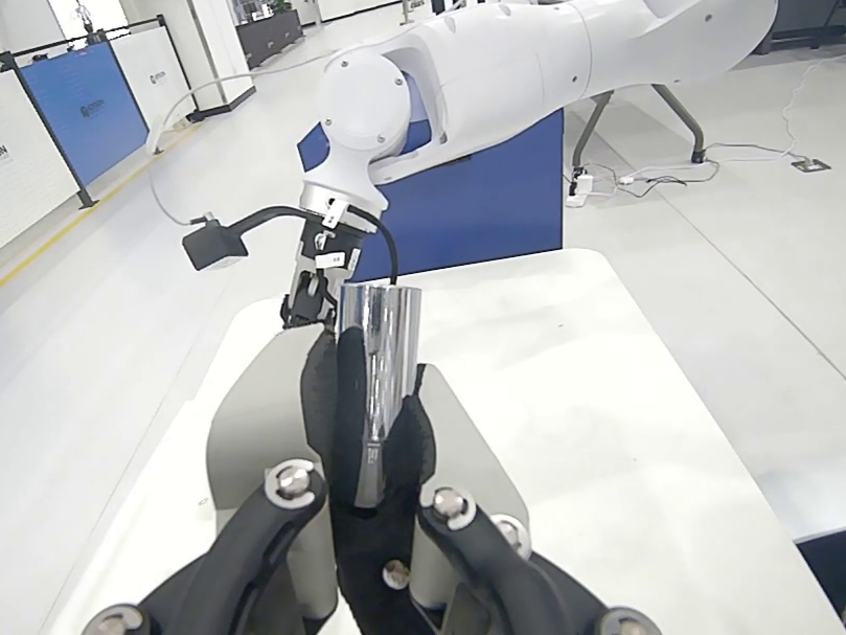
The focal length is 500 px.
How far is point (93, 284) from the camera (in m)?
2.73
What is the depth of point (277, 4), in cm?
635.7
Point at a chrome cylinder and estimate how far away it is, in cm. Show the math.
Position in the image: (380, 317)
Endpoints: (367, 506), (381, 284)
Apparent size = √((381 - 367)² + (506 - 284)²) = 222 px
Real size ≈ 5.2 cm
Distance = focal length × real size / apparent size = 500 × 5.2 / 222 = 11.7 cm
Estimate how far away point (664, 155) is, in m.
2.44
